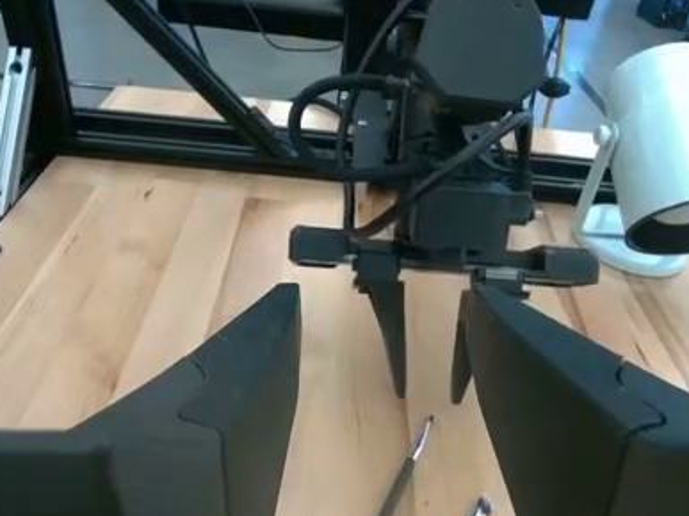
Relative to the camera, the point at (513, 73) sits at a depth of 0.261 meters.
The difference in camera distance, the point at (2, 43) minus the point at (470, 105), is 2.541 meters.
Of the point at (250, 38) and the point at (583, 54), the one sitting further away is the point at (583, 54).
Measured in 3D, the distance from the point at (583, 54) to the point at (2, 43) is 3.365 meters.
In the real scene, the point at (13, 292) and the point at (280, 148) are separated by 0.270 meters, point to point.
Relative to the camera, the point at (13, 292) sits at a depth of 0.416 meters.
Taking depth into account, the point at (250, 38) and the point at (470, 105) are 0.725 meters apart.
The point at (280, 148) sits 0.570 meters from the camera.
